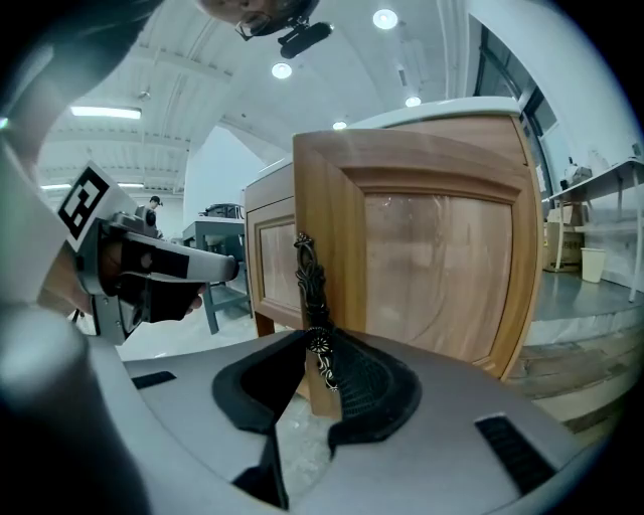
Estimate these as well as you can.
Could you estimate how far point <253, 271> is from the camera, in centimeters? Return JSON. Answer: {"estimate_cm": 38.2}
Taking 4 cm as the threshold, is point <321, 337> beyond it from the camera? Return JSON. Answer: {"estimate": true}
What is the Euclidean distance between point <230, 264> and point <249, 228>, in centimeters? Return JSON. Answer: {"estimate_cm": 28.2}
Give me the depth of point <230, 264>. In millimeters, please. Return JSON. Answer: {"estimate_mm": 135}
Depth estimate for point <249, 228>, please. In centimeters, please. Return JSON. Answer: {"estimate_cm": 38.5}
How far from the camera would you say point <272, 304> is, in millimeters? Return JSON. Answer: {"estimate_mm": 352}
